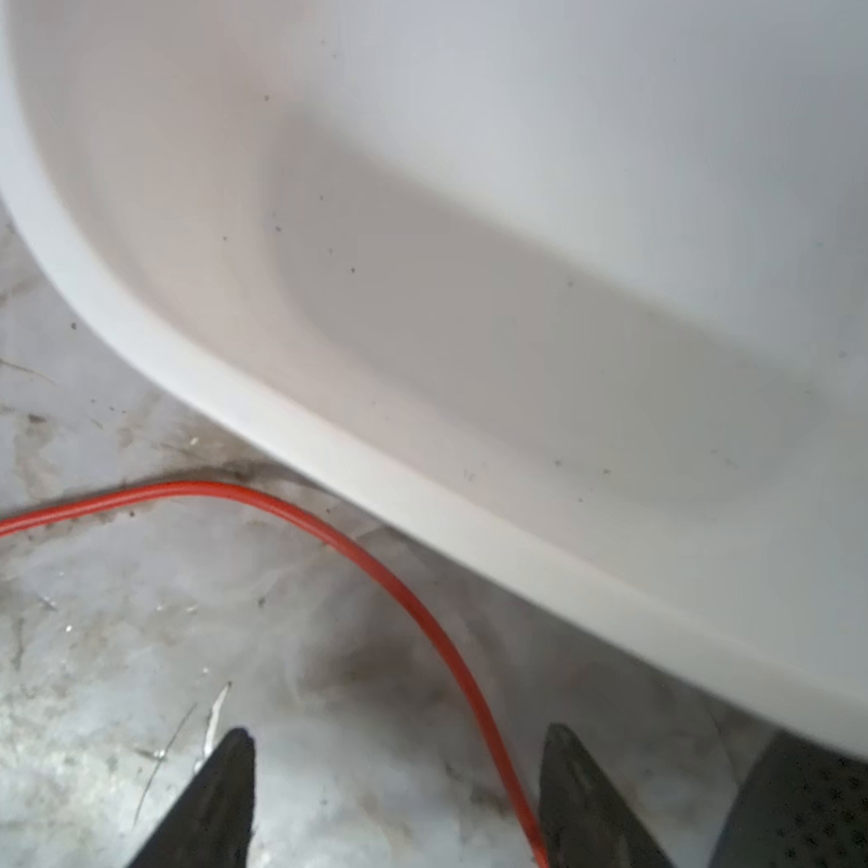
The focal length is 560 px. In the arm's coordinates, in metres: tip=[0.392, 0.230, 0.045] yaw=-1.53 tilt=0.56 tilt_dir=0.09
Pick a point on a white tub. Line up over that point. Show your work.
White tub: pixel (696, 262)
Where the gripper would land: (394, 699)
Error right in the picture ≈ 0.067 m
Error up in the picture ≈ 0.088 m
Picture right, in the arm's axes = (cos(yaw), sin(yaw)) = (cos(-1.53), sin(-1.53)) = (0.041, -0.999)
Picture up, in the arm's axes = (-sin(yaw), cos(yaw)) = (0.999, 0.041)
Move = error right * picture right + error up * picture up = 0.067 * (0.041, -0.999) + 0.088 * (0.999, 0.041) = (0.091, -0.063) m
Target = tip + move = (0.392, 0.230) + (0.091, -0.063) = (0.483, 0.167) m
Length of the move = sqrt(0.091^2 + (-0.063)^2) = 0.111 m
Already lined up (within 0.02 m)? 0.111 >= 0.02, so no
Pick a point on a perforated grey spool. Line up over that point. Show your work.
Perforated grey spool: pixel (857, 852)
Where the gripper would land: (394, 699)
Error right in the picture ≈ 0.096 m
Error up in the picture ≈ -0.028 m
Picture right, in the arm's axes = (cos(yaw), sin(yaw)) = (cos(-1.53), sin(-1.53)) = (0.041, -0.999)
Picture up, in the arm's axes = (-sin(yaw), cos(yaw)) = (0.999, 0.041)
Move = error right * picture right + error up * picture up = 0.096 * (0.041, -0.999) + (-0.028) * (0.999, 0.041) = (-0.024, -0.097) m
Target = tip + move = (0.392, 0.230) + (-0.024, -0.097) = (0.368, 0.133) m
Length of the move = sqrt((-0.024)^2 + (-0.097)^2) = 0.100 m
Already lined up (within 0.02 m)? 0.100 >= 0.02, so no
